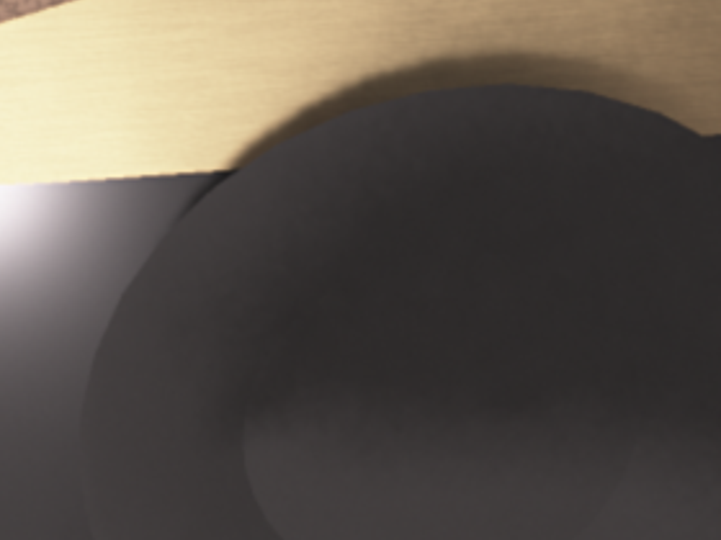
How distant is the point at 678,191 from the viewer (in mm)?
160

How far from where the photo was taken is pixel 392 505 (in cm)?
18.6

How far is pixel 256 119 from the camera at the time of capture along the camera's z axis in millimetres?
159

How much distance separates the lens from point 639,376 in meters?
0.184

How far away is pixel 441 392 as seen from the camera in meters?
0.179

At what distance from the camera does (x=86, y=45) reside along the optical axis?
5.89 inches
